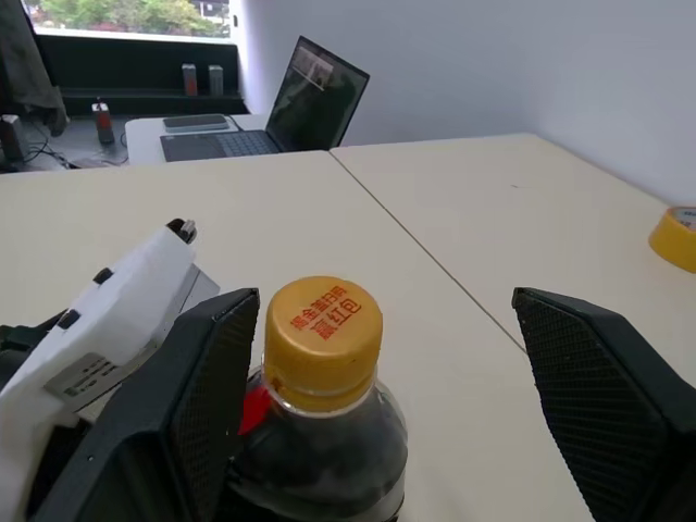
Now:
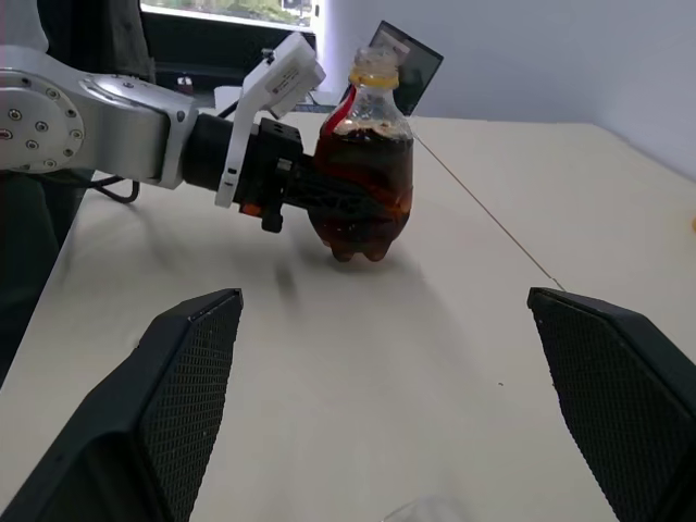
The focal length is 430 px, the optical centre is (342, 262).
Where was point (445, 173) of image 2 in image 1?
[388, 220]
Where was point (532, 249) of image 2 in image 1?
[499, 315]
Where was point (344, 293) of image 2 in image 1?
hidden
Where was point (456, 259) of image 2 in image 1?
[414, 349]
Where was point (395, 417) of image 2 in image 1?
out of view
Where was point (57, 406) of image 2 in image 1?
out of view
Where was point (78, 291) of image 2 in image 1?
out of view
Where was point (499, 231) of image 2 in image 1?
[459, 294]
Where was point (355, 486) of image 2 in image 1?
out of view
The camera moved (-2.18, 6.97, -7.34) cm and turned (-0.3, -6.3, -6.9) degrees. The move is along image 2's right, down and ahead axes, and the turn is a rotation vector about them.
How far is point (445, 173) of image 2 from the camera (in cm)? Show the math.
In image 1: (388, 220)
Lens distortion: small
Without the rotation = (388, 220) rotated by (0.3, 6.3, 6.9) degrees = (441, 226)
Disparity in y = 226 - 173 = 53 px
Pixels from centre = 226 - 262 = -36 px
Depth = (focal length × move down - pixels from centre × move ahead) / disparity = (430 × 6.97 - (-36) × (-7.34)) / 53 = (2997.1 - 264.24) / 53 = 2732.86 / 53 = 51.6 cm
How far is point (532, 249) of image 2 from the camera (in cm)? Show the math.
In image 1: (499, 315)
Lens distortion: small
Without the rotation = (499, 315) rotated by (0.3, 6.3, 6.9) degrees = (547, 337)
Disparity in y = 337 - 249 = 88 px
Pixels from centre = 337 - 262 = 75 px
Depth = (focal length × move down - pixels from centre × move ahead) / disparity = (430 × 6.97 - 75 × (-7.34)) / 88 = (2997.1 - (-550.5)) / 88 = 3547.6 / 88 = 40.3 cm
